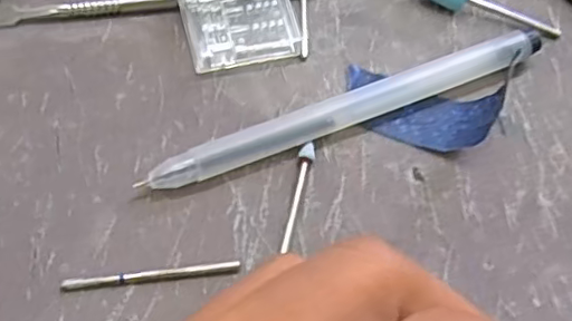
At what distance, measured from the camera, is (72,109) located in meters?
0.19

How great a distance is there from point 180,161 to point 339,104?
0.164 feet

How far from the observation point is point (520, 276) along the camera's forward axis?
7.06 inches

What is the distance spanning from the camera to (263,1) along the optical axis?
0.20m

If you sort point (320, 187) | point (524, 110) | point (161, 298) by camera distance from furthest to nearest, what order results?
point (524, 110) → point (320, 187) → point (161, 298)

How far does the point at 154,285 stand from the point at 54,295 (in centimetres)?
2.5

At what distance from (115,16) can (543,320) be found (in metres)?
0.15

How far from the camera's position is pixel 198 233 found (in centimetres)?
17.4

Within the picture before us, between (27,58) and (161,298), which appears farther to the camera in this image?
(27,58)

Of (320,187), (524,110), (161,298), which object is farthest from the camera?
(524,110)

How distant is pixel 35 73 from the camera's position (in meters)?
0.19

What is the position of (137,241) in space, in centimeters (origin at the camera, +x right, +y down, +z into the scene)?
(-3.8, 2.1, 17.1)

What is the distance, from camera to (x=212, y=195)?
180mm

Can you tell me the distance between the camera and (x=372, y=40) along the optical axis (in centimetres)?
21.5

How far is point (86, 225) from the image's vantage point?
0.17 m

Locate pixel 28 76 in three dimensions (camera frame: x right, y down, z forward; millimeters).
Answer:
(-76, -25, 192)

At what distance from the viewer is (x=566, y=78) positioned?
21.6cm

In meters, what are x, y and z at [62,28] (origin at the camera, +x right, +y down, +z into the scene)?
(-0.070, -0.041, 0.203)

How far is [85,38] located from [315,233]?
9.3 centimetres

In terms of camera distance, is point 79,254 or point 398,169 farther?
point 398,169

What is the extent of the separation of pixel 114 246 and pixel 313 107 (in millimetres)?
69

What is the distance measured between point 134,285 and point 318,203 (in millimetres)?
54

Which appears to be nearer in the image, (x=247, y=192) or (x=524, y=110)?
(x=247, y=192)
